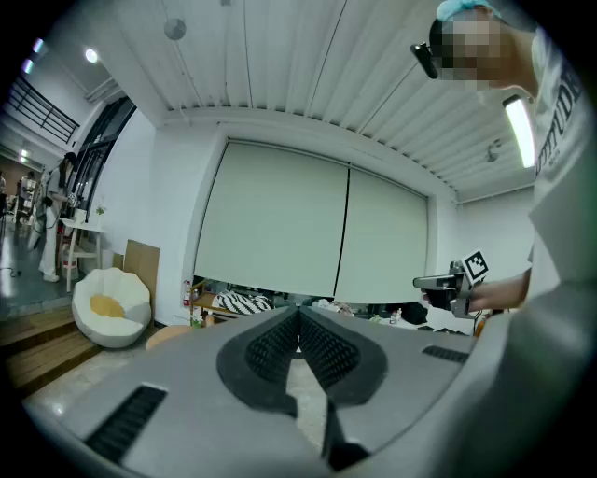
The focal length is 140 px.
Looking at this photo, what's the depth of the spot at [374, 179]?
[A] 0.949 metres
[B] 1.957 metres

[B]

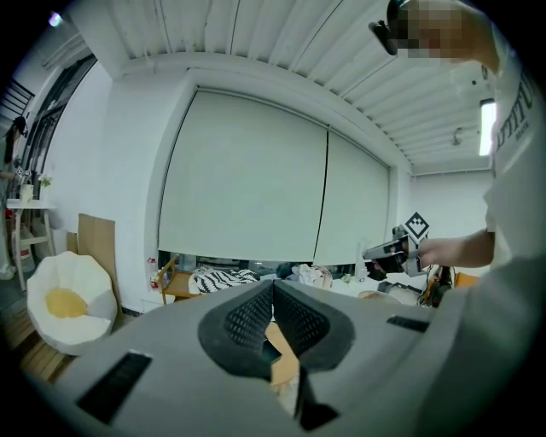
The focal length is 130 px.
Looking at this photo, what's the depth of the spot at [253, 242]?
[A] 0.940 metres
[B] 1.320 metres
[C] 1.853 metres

[B]

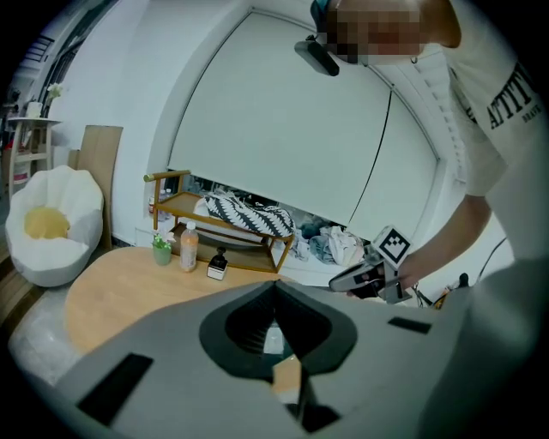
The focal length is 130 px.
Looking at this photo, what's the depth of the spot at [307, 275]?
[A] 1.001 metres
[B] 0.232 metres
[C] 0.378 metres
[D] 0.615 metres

[A]

